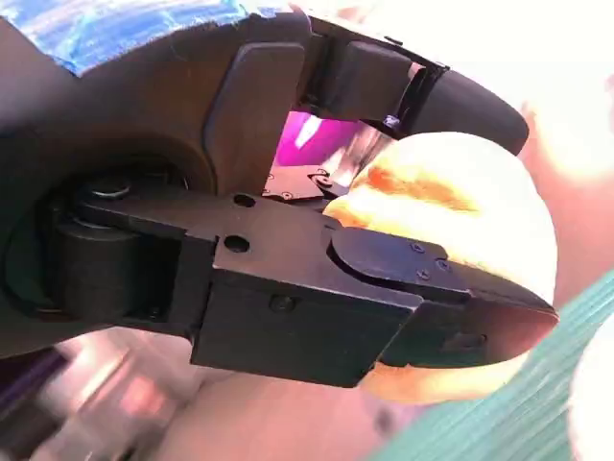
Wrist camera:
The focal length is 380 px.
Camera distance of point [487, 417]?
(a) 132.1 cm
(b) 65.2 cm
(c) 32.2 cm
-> (c) 32.2 cm
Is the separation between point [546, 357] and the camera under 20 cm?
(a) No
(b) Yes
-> (a) No
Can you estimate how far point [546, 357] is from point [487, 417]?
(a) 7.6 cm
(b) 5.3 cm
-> (a) 7.6 cm
